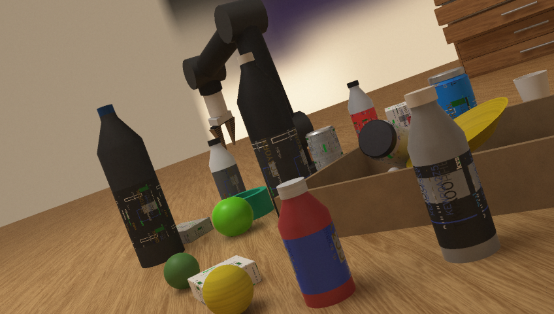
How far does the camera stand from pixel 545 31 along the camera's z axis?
2.317m

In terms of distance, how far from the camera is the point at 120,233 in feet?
5.114

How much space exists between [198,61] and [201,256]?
0.768 m

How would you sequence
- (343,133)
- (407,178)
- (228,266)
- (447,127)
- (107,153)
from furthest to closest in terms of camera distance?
1. (343,133)
2. (107,153)
3. (407,178)
4. (228,266)
5. (447,127)

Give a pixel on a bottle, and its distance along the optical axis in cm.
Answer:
(313, 246), 49.8 cm

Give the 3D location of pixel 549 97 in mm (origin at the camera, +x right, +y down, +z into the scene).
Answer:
(418, -91, 782)

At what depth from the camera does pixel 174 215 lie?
4.993ft

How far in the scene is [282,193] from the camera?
50.9 cm

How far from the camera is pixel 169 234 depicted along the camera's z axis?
963mm

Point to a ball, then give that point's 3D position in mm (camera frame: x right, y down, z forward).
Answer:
[180, 270], at (-135, 158, 713)

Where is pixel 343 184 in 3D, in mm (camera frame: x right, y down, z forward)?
(90, 37, 687)

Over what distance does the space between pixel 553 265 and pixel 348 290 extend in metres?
0.185

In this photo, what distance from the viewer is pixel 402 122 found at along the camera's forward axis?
1234mm

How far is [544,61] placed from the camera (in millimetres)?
2088

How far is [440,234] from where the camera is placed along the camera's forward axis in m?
0.502

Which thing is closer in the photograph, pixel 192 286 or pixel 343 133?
pixel 192 286

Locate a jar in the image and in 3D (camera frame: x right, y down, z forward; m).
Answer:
[385, 142], at (0.164, -0.022, 0.772)

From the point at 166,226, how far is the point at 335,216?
387 millimetres

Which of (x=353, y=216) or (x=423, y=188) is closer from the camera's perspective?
(x=423, y=188)

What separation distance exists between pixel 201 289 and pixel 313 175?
0.974 feet
